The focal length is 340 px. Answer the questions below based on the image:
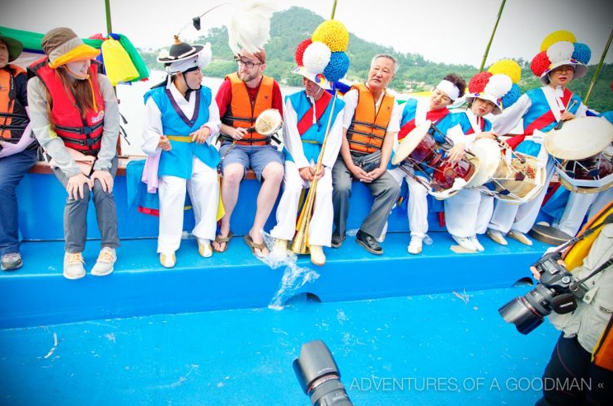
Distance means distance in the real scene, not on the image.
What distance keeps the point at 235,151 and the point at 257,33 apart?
0.83 m

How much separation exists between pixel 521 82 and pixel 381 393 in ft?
11.7

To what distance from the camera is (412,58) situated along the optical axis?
3.96m

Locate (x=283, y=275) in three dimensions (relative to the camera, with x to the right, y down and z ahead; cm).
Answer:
(-17, 52, 242)

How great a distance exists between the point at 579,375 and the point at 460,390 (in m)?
0.80

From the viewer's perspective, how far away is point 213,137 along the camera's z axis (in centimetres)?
241

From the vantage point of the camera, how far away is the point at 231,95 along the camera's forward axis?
2.54 metres

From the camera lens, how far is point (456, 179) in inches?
109

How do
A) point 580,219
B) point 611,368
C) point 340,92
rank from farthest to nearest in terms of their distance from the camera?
point 580,219 > point 340,92 > point 611,368

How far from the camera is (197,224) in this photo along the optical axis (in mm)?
2391

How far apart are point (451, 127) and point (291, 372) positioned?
2.39 m

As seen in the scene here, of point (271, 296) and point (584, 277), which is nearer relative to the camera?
point (584, 277)

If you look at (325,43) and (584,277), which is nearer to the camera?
(584,277)

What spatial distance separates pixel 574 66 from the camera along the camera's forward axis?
3.13 metres

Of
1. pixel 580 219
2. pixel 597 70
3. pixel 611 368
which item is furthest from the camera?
pixel 597 70

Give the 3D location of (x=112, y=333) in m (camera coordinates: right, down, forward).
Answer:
(-1.17, 0.79, 2.05)

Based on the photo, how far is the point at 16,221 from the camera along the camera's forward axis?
2052 mm

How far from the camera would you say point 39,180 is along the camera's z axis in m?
2.19

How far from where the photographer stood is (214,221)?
7.77ft

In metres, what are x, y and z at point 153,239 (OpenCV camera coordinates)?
(-1.14, 0.27, 2.53)

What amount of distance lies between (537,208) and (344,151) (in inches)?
85.1

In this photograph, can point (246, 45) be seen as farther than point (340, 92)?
No

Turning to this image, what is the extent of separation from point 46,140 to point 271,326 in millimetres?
1738
